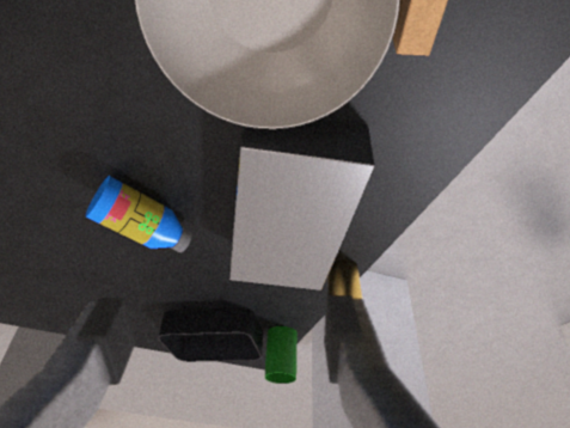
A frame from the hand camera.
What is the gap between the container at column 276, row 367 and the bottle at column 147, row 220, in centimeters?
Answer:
28.9
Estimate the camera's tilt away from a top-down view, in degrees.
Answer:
48
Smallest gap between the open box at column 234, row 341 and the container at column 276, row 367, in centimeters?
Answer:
0.8
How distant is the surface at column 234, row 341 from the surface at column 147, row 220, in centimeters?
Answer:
38.9
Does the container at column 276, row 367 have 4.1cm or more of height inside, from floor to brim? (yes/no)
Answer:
Yes
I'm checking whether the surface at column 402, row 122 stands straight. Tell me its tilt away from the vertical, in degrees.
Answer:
90
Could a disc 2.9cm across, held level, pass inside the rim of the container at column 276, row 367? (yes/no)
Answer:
Yes
